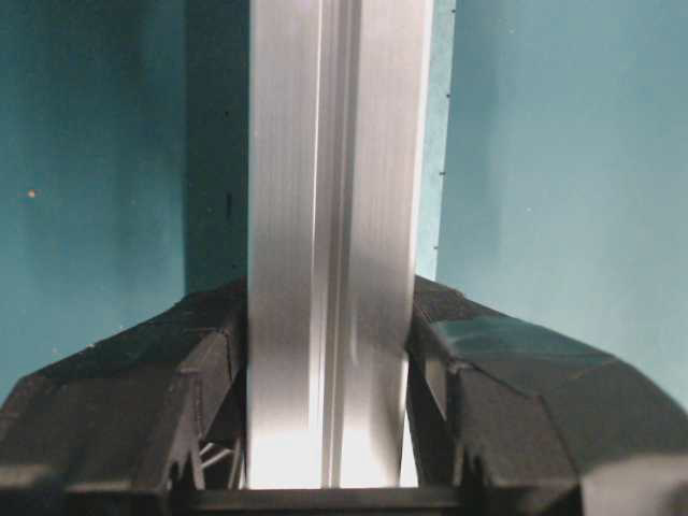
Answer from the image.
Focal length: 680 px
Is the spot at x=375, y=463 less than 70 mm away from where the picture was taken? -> no
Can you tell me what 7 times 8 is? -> Seven times eight is 56.
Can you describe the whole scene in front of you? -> A shiny, silver-coloured metal bar with a groove running along its length stretches from the top of the view down between two dark gripper jaws. Behind it is a teal surface, darker on the left and paler on the right, with a few small specks and marks.
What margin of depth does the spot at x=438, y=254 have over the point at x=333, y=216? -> around 63 mm
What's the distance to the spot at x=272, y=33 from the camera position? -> around 111 mm
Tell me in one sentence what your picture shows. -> It shows a long, grooved, silver-coloured metal bar between two dark gripper jaws, against a teal background.
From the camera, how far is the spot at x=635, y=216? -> around 179 mm
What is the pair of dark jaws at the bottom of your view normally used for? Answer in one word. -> Gripping
